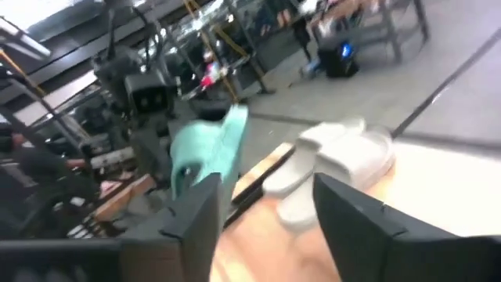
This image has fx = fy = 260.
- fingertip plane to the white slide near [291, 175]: 36.5 cm
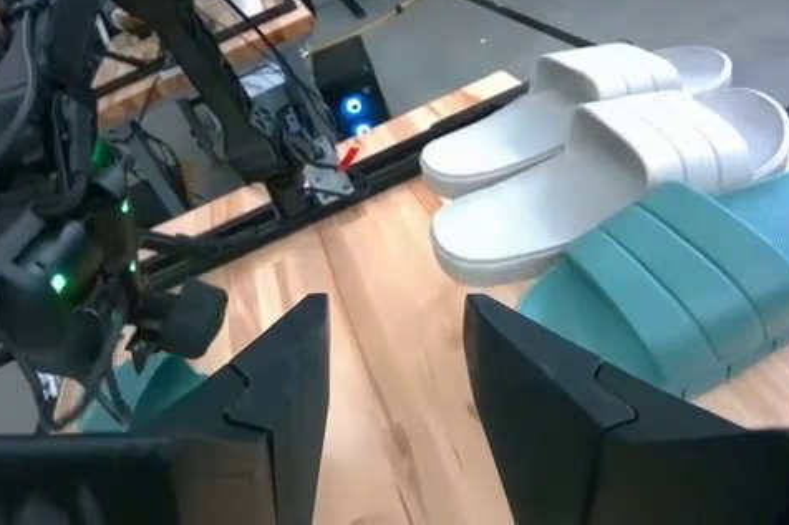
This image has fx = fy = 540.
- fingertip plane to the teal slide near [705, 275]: 13.2 cm
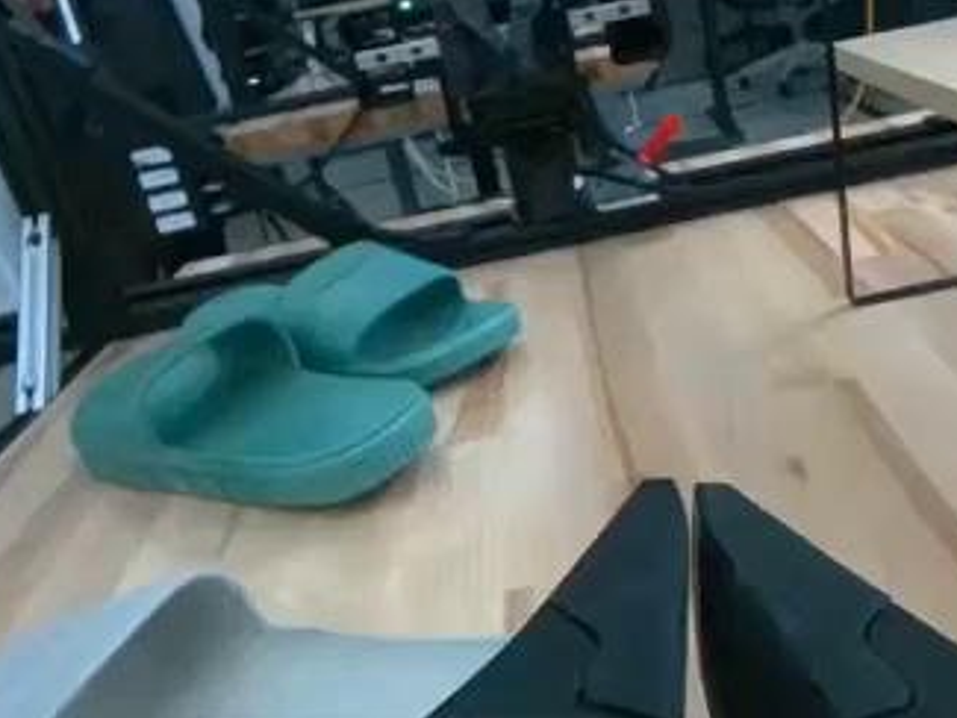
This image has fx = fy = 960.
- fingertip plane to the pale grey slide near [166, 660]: 15.8 cm
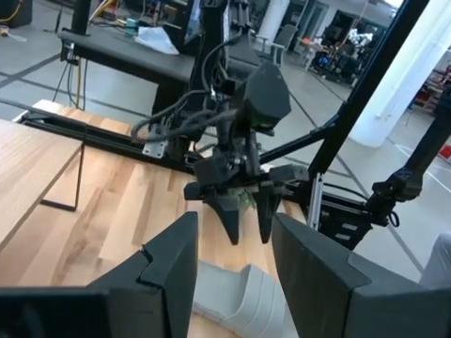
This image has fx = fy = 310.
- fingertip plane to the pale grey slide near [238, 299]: 28.4 cm
